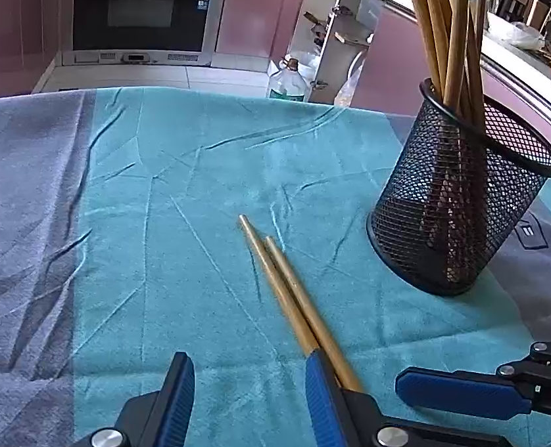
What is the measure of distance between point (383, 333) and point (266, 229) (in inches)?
3.36

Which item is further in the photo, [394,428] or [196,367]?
[196,367]

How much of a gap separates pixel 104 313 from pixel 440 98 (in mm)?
197

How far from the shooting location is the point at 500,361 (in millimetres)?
192

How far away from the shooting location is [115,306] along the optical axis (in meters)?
0.17

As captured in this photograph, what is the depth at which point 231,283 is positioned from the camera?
191 millimetres

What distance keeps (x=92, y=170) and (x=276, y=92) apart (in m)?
1.61

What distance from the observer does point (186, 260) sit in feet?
0.64

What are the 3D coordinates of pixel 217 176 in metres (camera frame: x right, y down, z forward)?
(-0.036, -0.030, 0.250)

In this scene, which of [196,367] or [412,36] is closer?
[196,367]

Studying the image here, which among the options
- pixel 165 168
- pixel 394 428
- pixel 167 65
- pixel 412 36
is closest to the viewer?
pixel 394 428

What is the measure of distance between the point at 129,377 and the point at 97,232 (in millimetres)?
83

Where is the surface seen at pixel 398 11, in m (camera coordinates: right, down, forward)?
(0.397, -0.678, 1.117)

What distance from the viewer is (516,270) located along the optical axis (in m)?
0.26

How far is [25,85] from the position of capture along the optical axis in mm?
1455

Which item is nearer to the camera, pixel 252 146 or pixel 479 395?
pixel 479 395

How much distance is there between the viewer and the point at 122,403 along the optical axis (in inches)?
5.28

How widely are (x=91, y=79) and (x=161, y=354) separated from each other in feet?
7.10

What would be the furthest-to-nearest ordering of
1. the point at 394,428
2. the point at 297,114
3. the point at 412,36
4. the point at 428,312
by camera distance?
the point at 412,36 > the point at 297,114 > the point at 428,312 > the point at 394,428

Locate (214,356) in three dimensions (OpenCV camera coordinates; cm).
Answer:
(-2.5, 5.5, 16.0)

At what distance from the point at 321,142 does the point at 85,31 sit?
7.348 ft

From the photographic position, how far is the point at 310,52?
1.88 meters

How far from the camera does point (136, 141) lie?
0.842 feet
